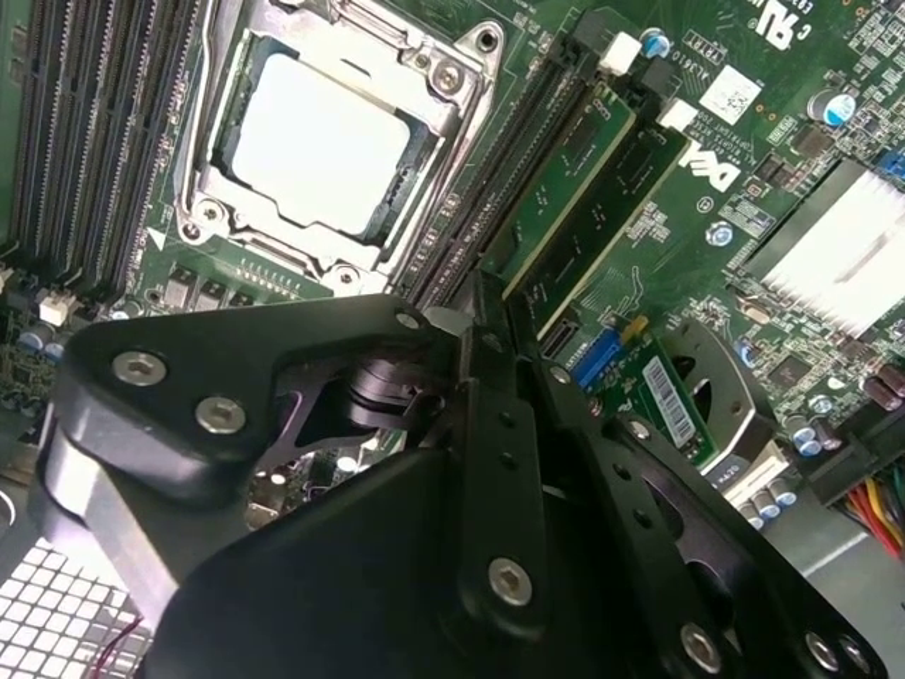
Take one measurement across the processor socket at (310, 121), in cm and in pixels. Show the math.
True size ≈ 7.0 cm
Edge pixels: (220, 90), (456, 173)
Size in the image = √((456 − 220)² + (173 − 90)²) = 250 px
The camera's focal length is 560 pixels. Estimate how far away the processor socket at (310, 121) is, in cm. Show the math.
Distance from the camera = focal length × true size ÷ size in the image = 560 × 7.0 ÷ 250 = 15.7 cm
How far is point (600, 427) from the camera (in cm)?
11.9
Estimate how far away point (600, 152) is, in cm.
14.1
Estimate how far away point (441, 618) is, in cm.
6.3
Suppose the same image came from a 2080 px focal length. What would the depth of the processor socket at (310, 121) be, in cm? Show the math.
Distance from the camera = focal length × true size ÷ size in the image = 2080 × 7.0 ÷ 250 = 58.2 cm
